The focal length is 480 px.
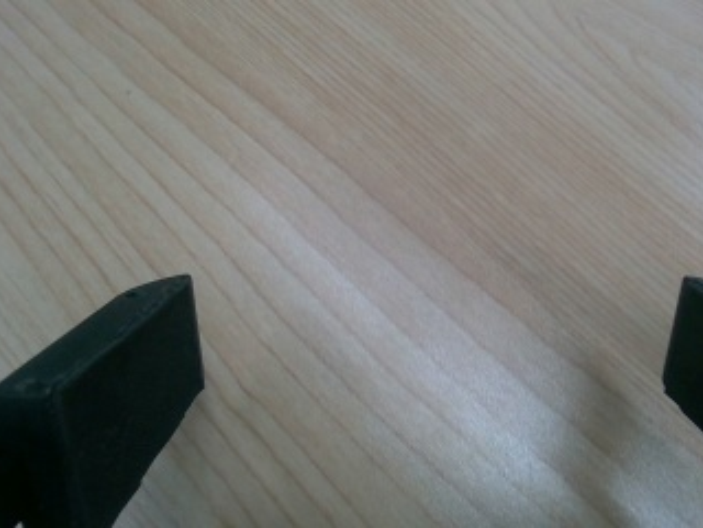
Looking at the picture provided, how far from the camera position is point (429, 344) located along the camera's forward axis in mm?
110

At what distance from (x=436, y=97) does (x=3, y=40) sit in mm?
140

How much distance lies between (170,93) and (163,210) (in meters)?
0.042

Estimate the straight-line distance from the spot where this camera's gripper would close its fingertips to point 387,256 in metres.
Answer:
0.016

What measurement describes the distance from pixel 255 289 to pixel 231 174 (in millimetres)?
36

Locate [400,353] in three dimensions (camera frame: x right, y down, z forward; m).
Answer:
(0.012, 0.021, 0.110)

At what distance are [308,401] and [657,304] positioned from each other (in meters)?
0.087

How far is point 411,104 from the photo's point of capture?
143 millimetres

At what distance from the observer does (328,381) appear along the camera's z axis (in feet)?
0.353

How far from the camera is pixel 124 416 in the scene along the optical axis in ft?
0.218

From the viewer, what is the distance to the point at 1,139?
0.143 metres

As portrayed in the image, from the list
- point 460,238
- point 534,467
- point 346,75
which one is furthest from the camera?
point 346,75

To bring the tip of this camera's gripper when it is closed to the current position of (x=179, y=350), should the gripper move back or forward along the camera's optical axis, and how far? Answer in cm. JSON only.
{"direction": "back", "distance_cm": 3.2}

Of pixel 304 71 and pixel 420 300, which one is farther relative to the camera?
pixel 304 71

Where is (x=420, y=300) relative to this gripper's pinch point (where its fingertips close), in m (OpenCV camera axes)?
(-0.001, 0.000, 0.004)

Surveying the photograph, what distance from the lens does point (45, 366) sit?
59 millimetres

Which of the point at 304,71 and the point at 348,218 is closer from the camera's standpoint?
the point at 348,218

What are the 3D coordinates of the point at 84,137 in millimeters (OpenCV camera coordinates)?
(-76, -36, 143)

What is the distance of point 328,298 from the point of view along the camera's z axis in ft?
0.383

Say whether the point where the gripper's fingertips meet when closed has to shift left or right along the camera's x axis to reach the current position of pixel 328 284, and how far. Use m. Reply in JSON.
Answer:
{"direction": "left", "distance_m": 0.023}

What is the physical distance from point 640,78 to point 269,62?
119 millimetres

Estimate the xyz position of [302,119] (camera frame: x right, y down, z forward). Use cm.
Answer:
(-1.4, -4.3, 14.2)

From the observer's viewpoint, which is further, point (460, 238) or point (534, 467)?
point (460, 238)

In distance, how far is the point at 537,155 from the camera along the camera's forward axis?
0.437 ft

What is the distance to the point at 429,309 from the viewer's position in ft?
0.374

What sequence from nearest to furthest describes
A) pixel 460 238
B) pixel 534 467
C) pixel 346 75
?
pixel 534 467 < pixel 460 238 < pixel 346 75

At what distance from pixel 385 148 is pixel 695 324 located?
0.292 feet
